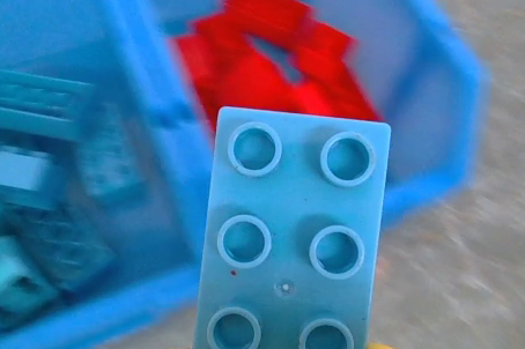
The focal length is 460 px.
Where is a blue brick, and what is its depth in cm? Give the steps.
Position in the image: (298, 179)
Opposite edges: (201, 276), (370, 295)
Apparent span = sqrt((370 - 201)^2 + (295 - 276)^2) = 170 px
Real span: about 3.1 cm
Depth = focal length * real span / apparent span = 460 * 3.1 / 170 = 8.4 cm
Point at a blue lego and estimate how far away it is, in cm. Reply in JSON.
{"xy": [23, 177], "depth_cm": 24.4}
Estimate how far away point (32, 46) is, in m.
0.33
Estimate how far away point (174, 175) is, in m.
0.20
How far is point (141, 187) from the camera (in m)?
0.30
